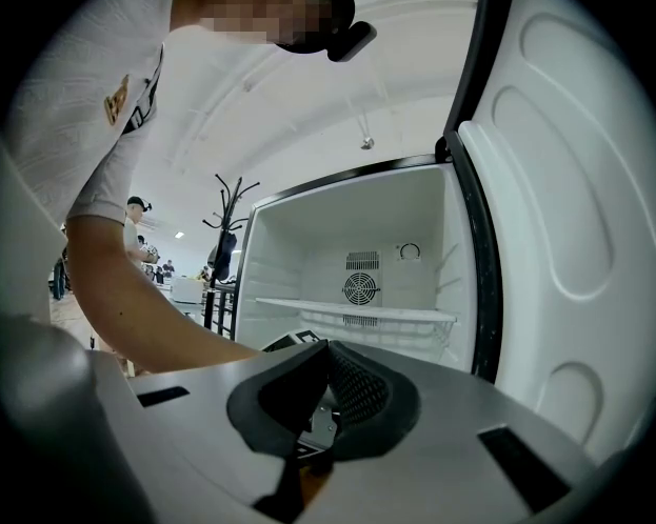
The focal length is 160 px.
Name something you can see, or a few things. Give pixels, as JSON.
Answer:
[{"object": "black coat rack", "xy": [229, 217]}, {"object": "door", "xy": [578, 201]}]

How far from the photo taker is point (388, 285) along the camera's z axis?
1.239 feet

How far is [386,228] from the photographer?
382mm

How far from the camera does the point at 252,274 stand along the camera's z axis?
0.361 m

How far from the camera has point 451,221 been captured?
208 millimetres

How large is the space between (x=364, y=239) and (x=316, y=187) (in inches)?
8.05

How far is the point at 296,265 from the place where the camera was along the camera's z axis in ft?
1.564

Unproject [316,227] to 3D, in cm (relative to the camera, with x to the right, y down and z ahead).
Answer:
(-3.3, -9.6, 44.3)

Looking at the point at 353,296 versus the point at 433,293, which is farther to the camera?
the point at 353,296

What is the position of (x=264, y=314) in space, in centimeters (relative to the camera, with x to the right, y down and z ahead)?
(-16.4, 13.6, 38.8)

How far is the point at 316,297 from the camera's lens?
46.5cm

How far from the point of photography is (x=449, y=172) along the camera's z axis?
0.183m

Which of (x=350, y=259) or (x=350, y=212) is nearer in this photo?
(x=350, y=212)

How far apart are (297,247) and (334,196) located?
21.8 cm

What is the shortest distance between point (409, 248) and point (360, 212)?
0.153 meters

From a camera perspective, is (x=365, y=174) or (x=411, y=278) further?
(x=411, y=278)

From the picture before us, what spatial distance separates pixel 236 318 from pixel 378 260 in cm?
38.0

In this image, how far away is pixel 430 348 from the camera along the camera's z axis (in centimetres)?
29.9
